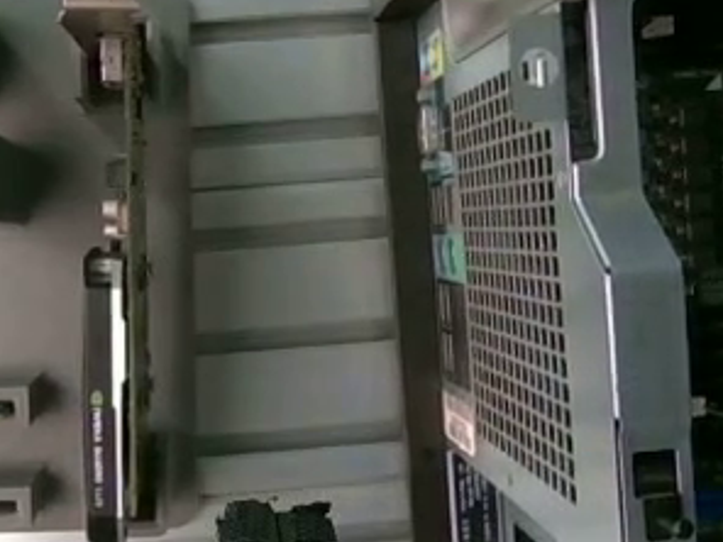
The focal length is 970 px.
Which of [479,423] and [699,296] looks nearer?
[479,423]

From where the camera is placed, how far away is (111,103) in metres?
0.341

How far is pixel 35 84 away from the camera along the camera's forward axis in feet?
1.142

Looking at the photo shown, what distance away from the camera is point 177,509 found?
0.357 metres

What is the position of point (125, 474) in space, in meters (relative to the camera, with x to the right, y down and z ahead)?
(-0.072, 0.062, 0.287)

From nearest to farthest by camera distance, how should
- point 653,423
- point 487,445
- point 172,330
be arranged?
point 653,423 < point 487,445 < point 172,330

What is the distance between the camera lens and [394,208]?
359 millimetres

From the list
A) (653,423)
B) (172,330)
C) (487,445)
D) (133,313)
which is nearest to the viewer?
(653,423)

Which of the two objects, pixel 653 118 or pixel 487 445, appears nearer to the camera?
pixel 487 445

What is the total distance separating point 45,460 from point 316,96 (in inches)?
6.82

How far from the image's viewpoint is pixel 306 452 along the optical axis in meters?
0.375

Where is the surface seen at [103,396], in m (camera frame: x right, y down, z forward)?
(-0.078, 0.038, 0.283)

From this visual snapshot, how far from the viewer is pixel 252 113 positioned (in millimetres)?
367

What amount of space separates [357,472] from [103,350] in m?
0.133

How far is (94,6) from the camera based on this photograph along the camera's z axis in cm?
23.6

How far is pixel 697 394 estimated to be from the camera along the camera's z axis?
14.47 inches

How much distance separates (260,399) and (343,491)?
0.159ft

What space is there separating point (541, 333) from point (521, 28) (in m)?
0.080

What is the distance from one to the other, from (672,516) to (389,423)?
17.0cm

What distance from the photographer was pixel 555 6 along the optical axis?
0.745 ft

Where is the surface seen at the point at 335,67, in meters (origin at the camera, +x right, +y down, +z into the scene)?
(-0.010, -0.078, 0.370)

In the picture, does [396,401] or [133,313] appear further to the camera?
[396,401]

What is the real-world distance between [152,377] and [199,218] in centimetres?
6.3
